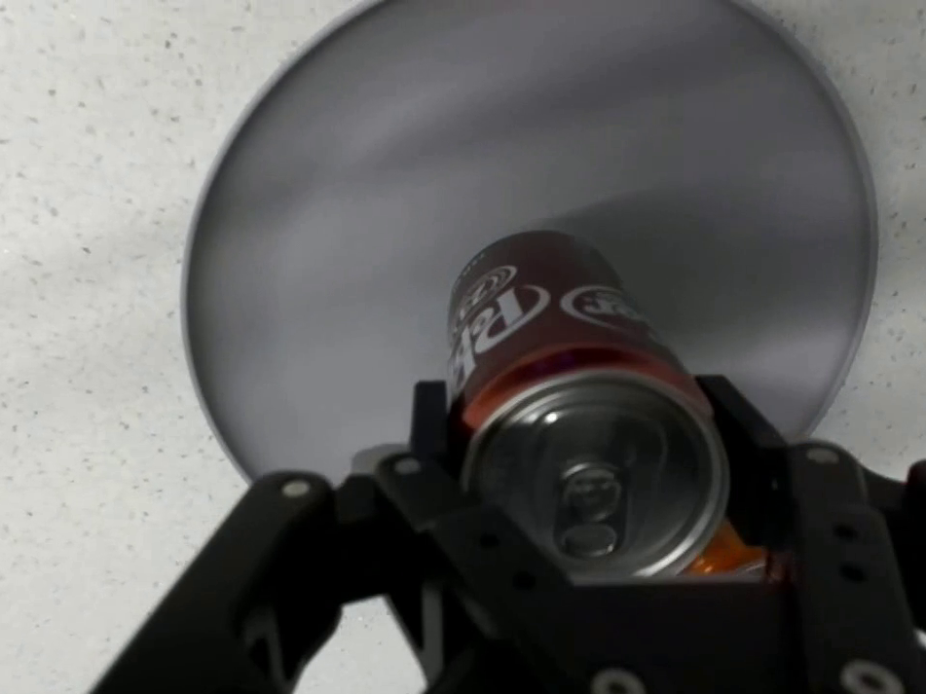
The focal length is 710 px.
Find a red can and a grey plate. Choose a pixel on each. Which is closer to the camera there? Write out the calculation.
Red can: pixel (578, 407), depth ≈ 14.0 cm
Grey plate: pixel (631, 123), depth ≈ 25.3 cm
Depths: 14.0 < 25.3
Closer to the camera: red can
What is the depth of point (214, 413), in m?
0.280
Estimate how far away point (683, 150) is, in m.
0.259
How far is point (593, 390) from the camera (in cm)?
13.9
